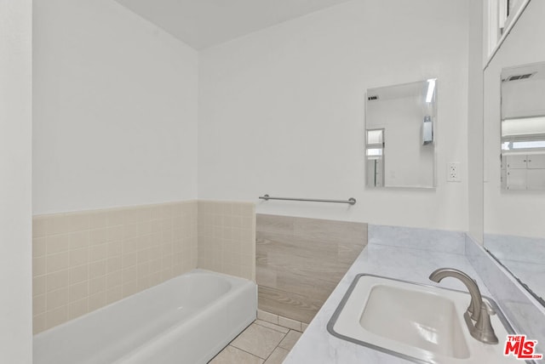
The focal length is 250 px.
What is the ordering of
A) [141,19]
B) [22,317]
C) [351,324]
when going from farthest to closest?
[141,19] > [22,317] > [351,324]

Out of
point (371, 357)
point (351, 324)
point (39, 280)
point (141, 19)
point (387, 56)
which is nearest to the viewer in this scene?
point (371, 357)

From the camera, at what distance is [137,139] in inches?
76.7

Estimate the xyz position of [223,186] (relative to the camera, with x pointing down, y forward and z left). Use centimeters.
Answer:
(4, 232, 46)

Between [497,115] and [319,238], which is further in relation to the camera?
[319,238]

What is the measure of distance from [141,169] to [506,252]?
7.29ft

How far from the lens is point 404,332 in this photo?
37.9 inches

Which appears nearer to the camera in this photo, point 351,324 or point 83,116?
point 351,324

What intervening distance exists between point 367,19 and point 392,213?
1.36 metres

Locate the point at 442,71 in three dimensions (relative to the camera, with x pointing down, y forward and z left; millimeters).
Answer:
(-671, 1515, -1034)

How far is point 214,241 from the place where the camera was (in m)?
2.35

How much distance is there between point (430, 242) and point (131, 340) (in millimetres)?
2050

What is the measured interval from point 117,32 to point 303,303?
2443mm

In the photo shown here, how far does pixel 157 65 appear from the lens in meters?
2.10

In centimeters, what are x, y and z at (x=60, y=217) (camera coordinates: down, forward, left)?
(21, 148, 125)

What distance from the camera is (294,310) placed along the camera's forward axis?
197cm

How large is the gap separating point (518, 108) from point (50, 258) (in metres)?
2.30

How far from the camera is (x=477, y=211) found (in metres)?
1.29

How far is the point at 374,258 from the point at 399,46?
4.47 ft

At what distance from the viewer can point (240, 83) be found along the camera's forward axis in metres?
2.23

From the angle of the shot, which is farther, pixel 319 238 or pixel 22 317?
pixel 319 238

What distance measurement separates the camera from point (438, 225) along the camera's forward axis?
151cm

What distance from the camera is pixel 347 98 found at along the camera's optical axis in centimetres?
179
